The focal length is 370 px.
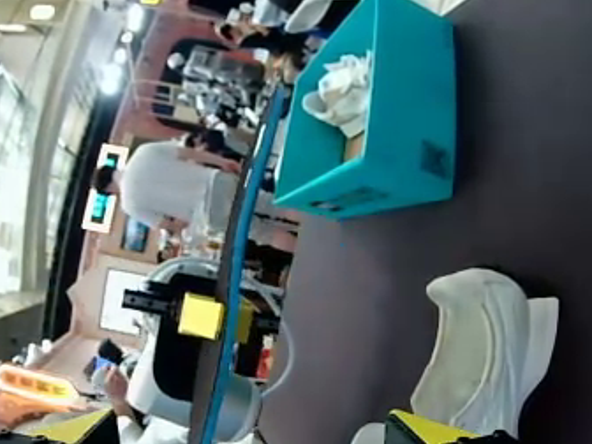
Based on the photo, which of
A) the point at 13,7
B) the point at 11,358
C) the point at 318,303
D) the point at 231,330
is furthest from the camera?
the point at 11,358

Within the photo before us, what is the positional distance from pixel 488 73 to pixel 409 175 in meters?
0.190

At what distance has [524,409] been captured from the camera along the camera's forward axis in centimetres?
26.5

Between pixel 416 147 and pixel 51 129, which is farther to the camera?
pixel 51 129

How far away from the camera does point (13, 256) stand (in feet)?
18.045

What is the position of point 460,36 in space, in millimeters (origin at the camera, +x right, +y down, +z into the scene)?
(258, -294, 484)

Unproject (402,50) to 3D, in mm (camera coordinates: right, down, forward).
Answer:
(146, -235, 450)

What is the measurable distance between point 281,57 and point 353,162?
4.622 meters

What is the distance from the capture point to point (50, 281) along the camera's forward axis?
627.1cm

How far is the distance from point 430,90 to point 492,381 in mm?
371

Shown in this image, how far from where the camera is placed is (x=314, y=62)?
0.702 meters

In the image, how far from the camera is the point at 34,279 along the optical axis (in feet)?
19.567

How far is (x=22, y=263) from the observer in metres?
5.795

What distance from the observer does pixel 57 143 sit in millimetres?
5729

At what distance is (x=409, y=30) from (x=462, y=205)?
253 mm

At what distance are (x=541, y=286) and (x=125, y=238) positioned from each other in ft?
22.929

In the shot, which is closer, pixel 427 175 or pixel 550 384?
pixel 550 384

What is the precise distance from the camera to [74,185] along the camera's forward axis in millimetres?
6499

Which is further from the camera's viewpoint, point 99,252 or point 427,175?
point 99,252

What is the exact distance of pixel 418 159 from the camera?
43.7 cm

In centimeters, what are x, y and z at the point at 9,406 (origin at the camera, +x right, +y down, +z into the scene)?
(-363.2, 222.1, 323.7)

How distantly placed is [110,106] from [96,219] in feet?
7.608

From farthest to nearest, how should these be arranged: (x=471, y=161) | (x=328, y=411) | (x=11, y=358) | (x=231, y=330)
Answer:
(x=11, y=358)
(x=328, y=411)
(x=471, y=161)
(x=231, y=330)
